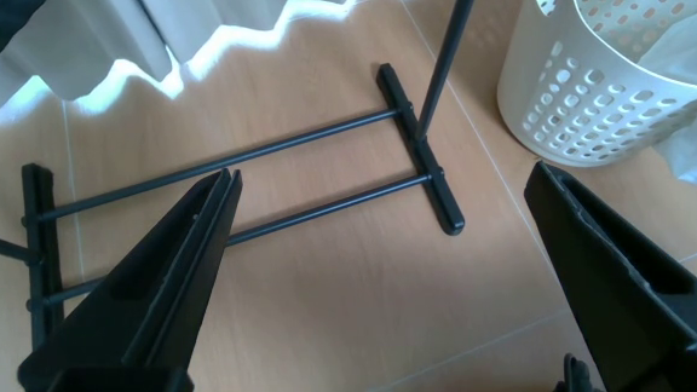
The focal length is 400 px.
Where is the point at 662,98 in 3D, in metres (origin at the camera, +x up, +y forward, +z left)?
(0.134, 0.534, -0.430)

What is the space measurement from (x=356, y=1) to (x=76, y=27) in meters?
0.605

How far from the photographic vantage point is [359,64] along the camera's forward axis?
91.2cm

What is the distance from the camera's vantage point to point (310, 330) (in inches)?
27.26

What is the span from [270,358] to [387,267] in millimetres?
258

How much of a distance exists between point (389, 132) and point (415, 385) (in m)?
0.488

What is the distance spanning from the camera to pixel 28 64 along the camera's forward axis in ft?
2.448

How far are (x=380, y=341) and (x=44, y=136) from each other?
817 millimetres

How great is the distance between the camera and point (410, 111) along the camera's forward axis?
0.820m

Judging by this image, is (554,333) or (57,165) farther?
(57,165)

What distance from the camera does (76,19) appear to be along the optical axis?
74.7 cm

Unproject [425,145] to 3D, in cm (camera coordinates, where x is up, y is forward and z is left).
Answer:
(10.1, 79.2, -15.3)

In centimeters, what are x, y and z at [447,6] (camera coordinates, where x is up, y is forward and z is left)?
(47.3, 98.3, -24.6)

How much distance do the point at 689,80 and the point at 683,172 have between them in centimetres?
14.1

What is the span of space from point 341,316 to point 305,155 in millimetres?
330

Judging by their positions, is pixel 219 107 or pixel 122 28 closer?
pixel 122 28

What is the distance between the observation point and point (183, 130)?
848 millimetres

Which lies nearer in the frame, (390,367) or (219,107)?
(390,367)

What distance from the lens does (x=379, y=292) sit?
2.350 feet

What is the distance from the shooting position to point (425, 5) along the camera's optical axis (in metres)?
0.986

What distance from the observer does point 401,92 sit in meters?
0.841
